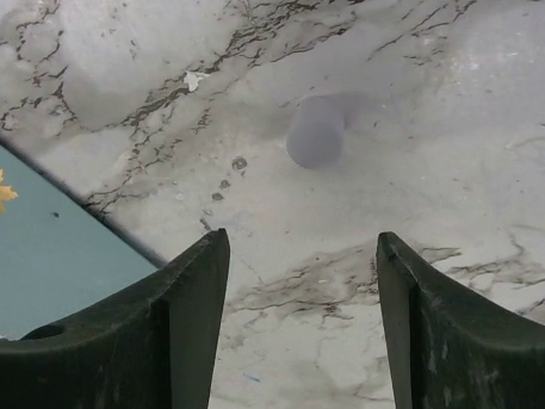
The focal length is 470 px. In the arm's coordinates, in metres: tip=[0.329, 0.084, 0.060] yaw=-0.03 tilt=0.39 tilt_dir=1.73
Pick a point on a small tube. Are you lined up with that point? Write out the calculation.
Small tube: pixel (317, 128)
Spot straight below the gripper: (314, 177)
Offset right in the image ≈ 0.002 m
Offset up in the image ≈ 0.024 m
Image right, in the arm's axes = (cos(yaw), sin(yaw)) = (cos(-0.03), sin(-0.03)) = (1.000, -0.030)
Image up, in the arm's axes = (-sin(yaw), cos(yaw)) = (0.030, 1.000)
Move = offset right × image right + offset up × image up = 0.002 × (1.000, -0.030) + 0.024 × (0.030, 1.000) = (0.003, 0.024) m
Target = tip + move = (0.329, 0.084) + (0.003, 0.024) = (0.332, 0.108) m
Distance to move = √(0.003² + 0.024²) = 0.024 m
Lined up (within 0.02 m)? 0.024 ≥ 0.02, so no
